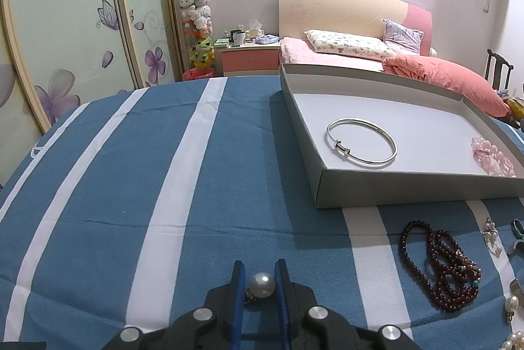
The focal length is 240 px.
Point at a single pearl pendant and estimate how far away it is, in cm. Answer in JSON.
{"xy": [262, 285], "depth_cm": 11.4}
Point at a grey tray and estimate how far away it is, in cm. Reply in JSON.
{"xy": [417, 191], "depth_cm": 14.1}
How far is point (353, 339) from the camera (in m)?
0.06
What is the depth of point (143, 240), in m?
0.14
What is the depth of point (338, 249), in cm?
13.5
